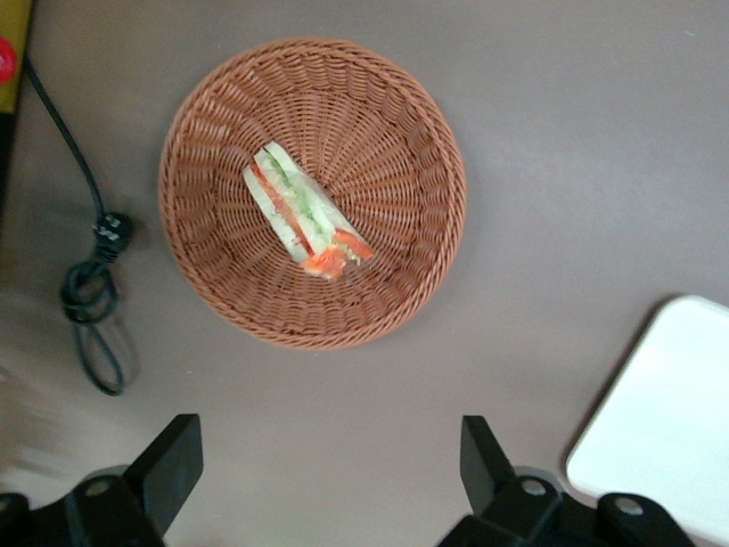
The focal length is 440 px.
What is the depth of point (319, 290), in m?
0.484
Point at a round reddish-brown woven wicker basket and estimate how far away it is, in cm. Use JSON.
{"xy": [353, 116], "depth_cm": 43.2}
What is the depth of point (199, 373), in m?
0.533
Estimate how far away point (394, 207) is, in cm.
45.3
